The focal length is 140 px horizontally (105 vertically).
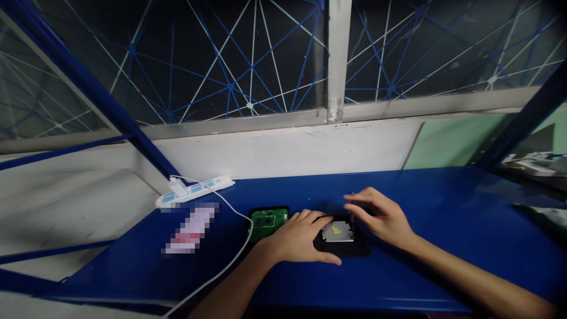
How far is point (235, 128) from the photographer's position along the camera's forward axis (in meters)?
0.534

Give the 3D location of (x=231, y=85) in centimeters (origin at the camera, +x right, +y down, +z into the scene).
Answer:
(-18.5, -30.2, 44.0)

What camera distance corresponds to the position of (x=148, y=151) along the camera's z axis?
0.488 meters

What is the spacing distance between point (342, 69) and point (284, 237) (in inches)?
22.46

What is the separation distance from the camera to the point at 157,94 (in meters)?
0.467

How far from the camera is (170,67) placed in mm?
414

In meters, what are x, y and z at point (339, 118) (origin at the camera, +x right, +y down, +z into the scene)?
(0.175, -0.180, 0.489)

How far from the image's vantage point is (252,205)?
0.419 m

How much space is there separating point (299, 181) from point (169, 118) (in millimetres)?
590

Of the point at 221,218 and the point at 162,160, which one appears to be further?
the point at 162,160

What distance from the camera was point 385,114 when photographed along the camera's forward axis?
20.12 inches

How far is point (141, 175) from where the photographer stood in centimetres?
64.8

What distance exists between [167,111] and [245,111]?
11.39 inches

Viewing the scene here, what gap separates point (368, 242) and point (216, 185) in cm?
50.8

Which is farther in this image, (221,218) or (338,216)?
(221,218)

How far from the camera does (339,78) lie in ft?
1.345

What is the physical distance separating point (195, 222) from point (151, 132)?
0.523m

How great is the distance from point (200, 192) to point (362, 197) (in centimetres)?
52.0

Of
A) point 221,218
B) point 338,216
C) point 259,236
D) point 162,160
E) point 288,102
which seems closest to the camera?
point 259,236

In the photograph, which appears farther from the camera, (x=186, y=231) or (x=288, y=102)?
(x=288, y=102)

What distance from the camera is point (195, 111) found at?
502mm

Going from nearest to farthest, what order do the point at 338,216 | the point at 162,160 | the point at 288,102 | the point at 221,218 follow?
the point at 338,216 < the point at 221,218 < the point at 288,102 < the point at 162,160

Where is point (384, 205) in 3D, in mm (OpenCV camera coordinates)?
(150, 98, 218)
